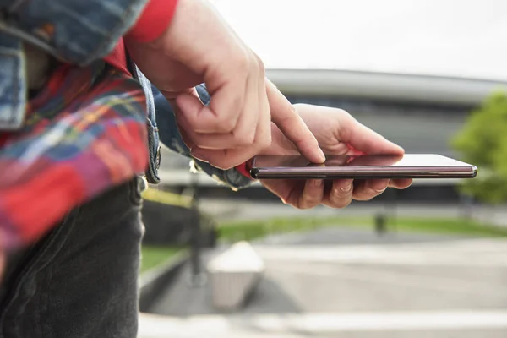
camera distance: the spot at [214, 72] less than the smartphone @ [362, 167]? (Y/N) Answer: Y.
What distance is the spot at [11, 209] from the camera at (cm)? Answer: About 37.4 cm from the camera.
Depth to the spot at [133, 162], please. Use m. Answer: Around 0.412 m.
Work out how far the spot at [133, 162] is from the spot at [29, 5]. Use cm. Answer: The distance is about 9.5 cm.
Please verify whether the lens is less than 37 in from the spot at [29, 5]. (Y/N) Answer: Y.
